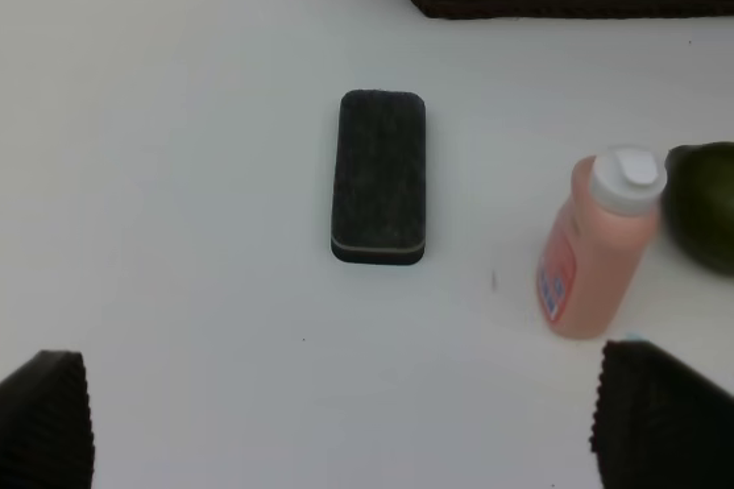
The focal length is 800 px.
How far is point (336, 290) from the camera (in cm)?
35.7
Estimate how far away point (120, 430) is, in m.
0.32
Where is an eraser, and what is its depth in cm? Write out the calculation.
Location: (380, 177)
Edges: (334, 176), (424, 178)
Size in pixels = √((424 - 334)² + (178 - 176)²) = 90 px
Actual size ≈ 4.2 cm
Distance = focal length × actual size / size in pixels = 800 × 4.2 / 90 = 37.3 cm
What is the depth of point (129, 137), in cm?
41.5
